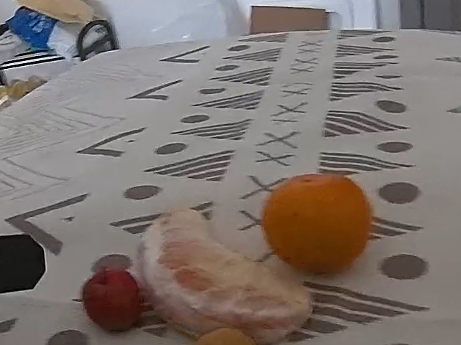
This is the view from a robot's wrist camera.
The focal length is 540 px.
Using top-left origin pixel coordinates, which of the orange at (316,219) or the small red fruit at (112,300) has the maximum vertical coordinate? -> the small red fruit
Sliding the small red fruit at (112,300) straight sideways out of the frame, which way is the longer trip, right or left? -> right
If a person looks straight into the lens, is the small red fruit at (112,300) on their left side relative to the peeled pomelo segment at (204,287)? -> no
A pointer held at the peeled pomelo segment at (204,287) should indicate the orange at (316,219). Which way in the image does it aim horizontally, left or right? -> right
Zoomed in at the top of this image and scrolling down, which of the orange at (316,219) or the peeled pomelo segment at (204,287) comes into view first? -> the orange
